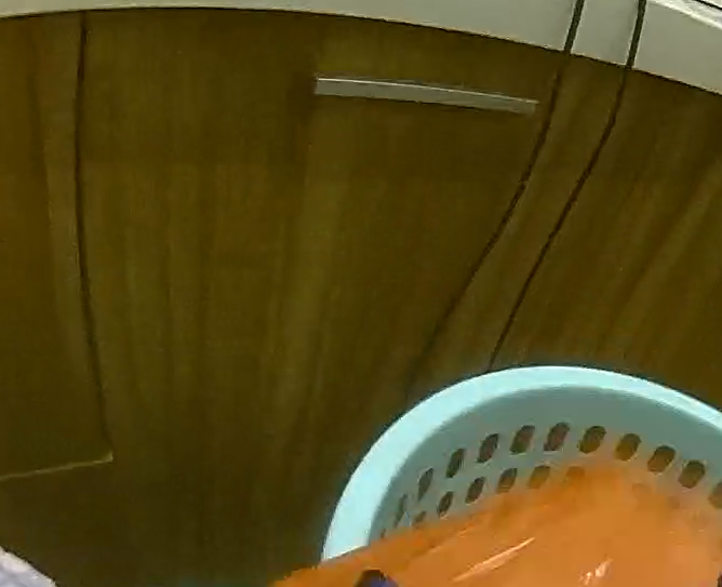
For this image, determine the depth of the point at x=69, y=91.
Approximately 31.8 cm.
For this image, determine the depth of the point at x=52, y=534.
Approximately 52.0 cm.
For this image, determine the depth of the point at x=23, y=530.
Approximately 50.1 cm.
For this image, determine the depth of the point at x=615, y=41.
Approximately 37.0 cm.
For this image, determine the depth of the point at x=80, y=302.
Approximately 40.2 cm.
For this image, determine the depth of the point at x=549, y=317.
Approximately 55.6 cm.
